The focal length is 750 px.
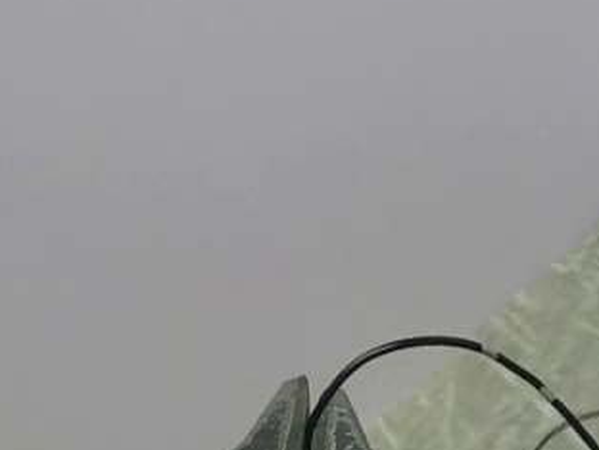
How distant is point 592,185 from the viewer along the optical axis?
0.962 metres

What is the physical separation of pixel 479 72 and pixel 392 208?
0.176 m

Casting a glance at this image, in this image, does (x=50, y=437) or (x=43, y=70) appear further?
(x=50, y=437)

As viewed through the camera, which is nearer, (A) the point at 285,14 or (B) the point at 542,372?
(A) the point at 285,14

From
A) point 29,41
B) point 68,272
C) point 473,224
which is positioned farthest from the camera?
point 473,224

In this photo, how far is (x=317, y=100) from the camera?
0.715 meters

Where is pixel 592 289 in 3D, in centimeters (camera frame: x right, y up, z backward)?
(35.3, -7.7, -88.1)

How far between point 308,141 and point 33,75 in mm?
247

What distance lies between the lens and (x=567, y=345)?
32.17 inches

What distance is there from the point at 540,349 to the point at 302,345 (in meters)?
0.279

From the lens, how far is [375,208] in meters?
0.775

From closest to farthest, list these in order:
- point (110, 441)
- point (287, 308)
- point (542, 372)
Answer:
1. point (110, 441)
2. point (287, 308)
3. point (542, 372)

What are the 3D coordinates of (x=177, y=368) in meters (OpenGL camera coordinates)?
(-0.112, -0.132, -0.690)

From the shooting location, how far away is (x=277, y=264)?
0.726 m

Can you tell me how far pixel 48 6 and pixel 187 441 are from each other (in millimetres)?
393

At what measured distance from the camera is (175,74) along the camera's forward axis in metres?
0.638

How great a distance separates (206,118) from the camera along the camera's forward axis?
2.160ft

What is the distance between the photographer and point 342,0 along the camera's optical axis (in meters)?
0.708

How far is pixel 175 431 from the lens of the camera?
2.301 ft

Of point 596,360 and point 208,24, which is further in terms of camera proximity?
point 596,360

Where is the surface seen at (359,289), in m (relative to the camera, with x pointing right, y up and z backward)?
(0.064, -0.068, -0.785)

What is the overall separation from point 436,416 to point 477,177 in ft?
0.884
